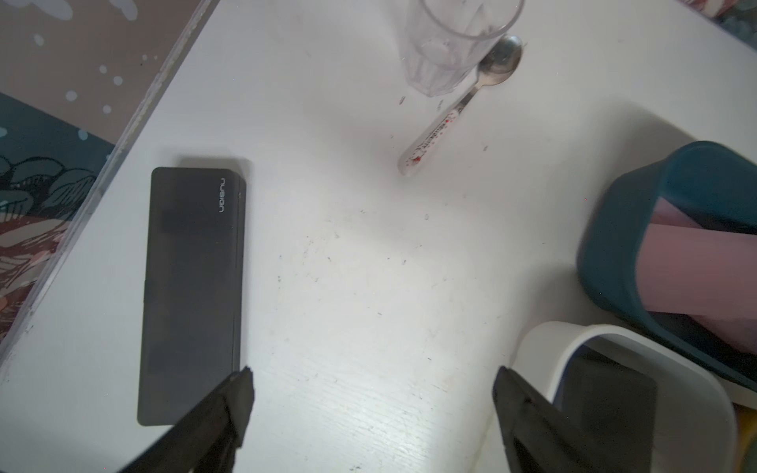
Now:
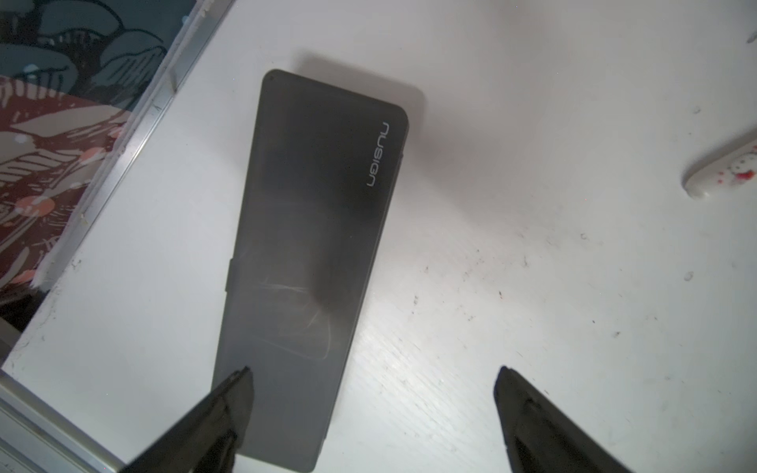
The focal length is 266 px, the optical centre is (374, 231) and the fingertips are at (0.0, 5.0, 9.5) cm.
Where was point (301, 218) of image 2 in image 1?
[186, 242]
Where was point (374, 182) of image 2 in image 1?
[223, 209]
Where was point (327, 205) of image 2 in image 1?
[199, 230]
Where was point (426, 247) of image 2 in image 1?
[277, 244]
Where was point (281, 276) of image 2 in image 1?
[182, 281]
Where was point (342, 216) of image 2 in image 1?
[209, 233]
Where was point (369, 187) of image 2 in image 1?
[221, 212]
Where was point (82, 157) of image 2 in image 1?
[32, 259]
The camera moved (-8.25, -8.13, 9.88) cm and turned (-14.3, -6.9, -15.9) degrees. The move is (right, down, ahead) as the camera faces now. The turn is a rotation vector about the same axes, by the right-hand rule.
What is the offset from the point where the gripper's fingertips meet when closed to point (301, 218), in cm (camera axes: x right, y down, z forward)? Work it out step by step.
Same point in image 1: (186, 242)
Lens distortion: small
With the camera's turn undone = (186, 242) rotated by (14.3, 6.9, 15.9) degrees = (236, 130)
Parallax in y = 130 - 218 = -88 px
Pixels from centre = 130 - 231 = -101 px
Depth = (focal length × move down - pixels from centre × move ahead) / parallax = (266 × (-8.13) - (-101) × 9.88) / (-88) = (-2162.58 - (-997.88)) / (-88) = -1164.7 / (-88) = 13.2 cm
Right of the camera = (x - centre x) × depth / focal length = (301 - 374) × 13.2 / 266 = -3.6 cm
Down from the camera = (y - centre y) × depth / focal length = (218 - 231) × 13.2 / 266 = -0.6 cm
From the fingertips = (right, down, depth) - fingertips = (-3.6, -0.6, 13.2) - (0.0, 5.0, 9.5) = (-3.6, -5.6, 3.7) cm
Between the fingers? no
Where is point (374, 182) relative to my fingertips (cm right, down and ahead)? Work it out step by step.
Same point in image 1: (223, 209)
Lens distortion: small
With the camera's turn undone = (223, 209) rotated by (14.3, 6.9, 15.9) degrees = (275, 106)
Parallax in x = 275 - 374 = -99 px
Pixels from centre = 275 - 374 = -99 px
Depth = (focal length × move right - pixels from centre × move ahead) / parallax = (266 × (-8.25) - (-99) × 9.88) / (-99) = (-2194.5 - (-978.12)) / (-99) = -1216.38 / (-99) = 12.3 cm
Right of the camera = (x - centre x) × depth / focal length = (374 - 374) × 12.3 / 266 = 0.0 cm
Down from the camera = (y - centre y) × depth / focal length = (182 - 231) × 12.3 / 266 = -2.3 cm
From the fingertips = (right, down, depth) - fingertips = (0.0, -2.3, 12.3) - (0.0, 5.0, 9.5) = (0.0, -7.3, 2.8) cm
Between the fingers? no
